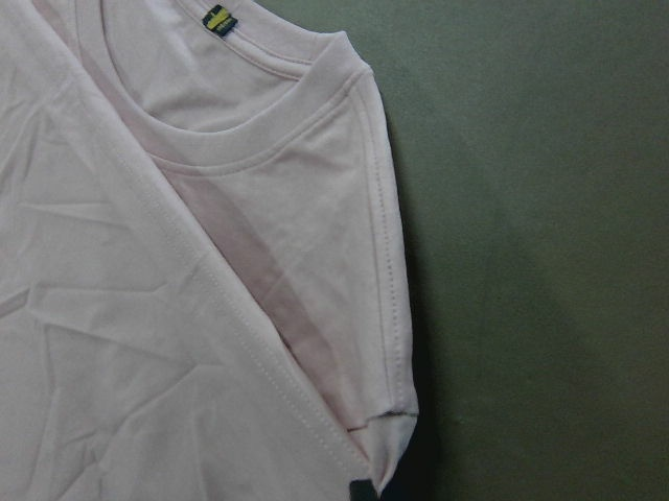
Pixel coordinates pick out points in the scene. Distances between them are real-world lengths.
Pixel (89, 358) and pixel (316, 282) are twelve centimetres apart.
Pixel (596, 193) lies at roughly eighteen centimetres from the camera.
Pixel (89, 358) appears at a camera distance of twenty-three centimetres.
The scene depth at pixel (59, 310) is twenty-four centimetres.
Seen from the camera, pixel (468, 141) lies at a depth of nineteen centimetres.
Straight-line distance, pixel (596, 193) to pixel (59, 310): twenty-five centimetres.
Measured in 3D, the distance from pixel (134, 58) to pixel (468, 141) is seventeen centimetres.
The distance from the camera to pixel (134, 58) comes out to twenty-four centimetres.
